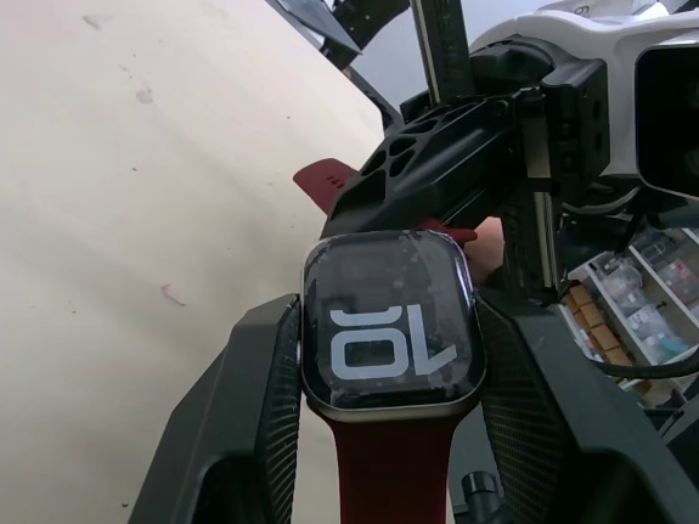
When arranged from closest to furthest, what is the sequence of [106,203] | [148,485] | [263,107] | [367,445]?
[148,485] < [367,445] < [106,203] < [263,107]

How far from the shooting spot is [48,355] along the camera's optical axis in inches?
4.85

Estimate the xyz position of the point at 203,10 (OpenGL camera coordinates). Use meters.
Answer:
(-0.110, 0.190, -0.353)

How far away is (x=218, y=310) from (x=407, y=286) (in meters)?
0.102

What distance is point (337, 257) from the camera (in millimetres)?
99

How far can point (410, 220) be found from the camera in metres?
0.110

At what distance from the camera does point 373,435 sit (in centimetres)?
8.6

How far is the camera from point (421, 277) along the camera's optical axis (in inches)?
3.79

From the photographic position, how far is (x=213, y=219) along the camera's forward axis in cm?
20.8

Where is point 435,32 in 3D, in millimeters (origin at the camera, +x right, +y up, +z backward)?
(25, 67, -137)

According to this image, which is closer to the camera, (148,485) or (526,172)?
(148,485)

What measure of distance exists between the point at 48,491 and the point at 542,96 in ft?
0.508

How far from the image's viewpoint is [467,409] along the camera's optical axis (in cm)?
8.3

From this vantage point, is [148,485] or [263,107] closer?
[148,485]

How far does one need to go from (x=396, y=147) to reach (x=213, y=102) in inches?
7.22

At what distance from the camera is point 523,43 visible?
5.88 inches

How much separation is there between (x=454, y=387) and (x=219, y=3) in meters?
0.404

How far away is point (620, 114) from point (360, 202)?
8.5 centimetres

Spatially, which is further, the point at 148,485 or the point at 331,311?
the point at 331,311

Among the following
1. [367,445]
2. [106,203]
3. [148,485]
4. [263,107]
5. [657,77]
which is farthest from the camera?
[263,107]

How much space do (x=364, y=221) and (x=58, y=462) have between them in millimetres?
90

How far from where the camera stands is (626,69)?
134 millimetres

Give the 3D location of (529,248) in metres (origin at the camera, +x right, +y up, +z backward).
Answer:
(0.057, 0.004, -0.150)
